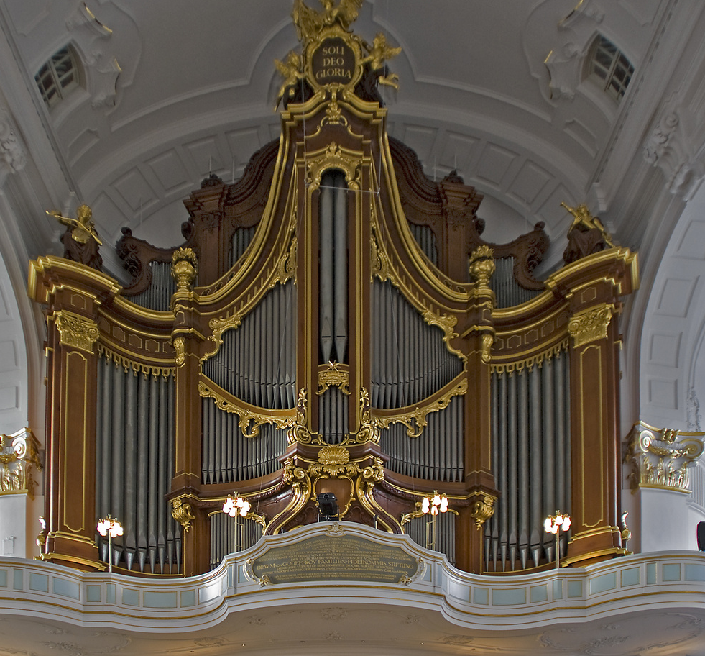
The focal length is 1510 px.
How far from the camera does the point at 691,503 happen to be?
83.8 feet

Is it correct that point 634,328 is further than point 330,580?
Yes

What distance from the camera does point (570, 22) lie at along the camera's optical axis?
26214 mm

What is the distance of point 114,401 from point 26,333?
2050 mm

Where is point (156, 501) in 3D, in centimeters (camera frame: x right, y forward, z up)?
(-324, 2485, -287)

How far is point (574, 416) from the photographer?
24872 mm

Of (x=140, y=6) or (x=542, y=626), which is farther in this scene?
(x=140, y=6)

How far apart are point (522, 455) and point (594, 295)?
298 centimetres

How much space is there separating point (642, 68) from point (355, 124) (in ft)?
16.7

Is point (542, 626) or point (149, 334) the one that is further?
point (149, 334)

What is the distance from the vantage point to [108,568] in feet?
77.4

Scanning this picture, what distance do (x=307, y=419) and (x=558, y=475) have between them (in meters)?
4.25

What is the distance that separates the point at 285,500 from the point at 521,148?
9.35 metres

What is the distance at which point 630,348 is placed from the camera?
26099mm

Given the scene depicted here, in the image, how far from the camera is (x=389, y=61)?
28.9m

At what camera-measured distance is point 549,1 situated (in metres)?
26.2

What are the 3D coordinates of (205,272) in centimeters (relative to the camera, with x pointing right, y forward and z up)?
(-266, 2721, 101)

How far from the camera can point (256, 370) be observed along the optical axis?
2565 centimetres

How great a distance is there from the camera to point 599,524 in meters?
23.7

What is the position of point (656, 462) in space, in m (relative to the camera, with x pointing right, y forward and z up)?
(5.03, 24.95, -2.22)

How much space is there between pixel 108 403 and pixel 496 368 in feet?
21.9
